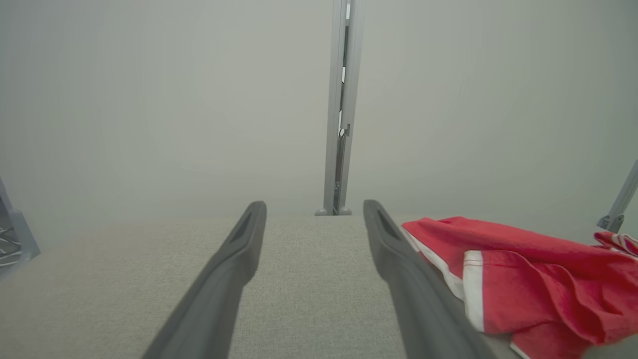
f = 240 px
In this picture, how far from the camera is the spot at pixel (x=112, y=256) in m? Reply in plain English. It's roughly 0.328 m from the lens.
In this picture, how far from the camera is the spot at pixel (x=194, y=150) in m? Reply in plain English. It's roughly 0.647 m from the lens.
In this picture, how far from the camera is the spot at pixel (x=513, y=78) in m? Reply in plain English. It's roughly 0.632 m from the lens.
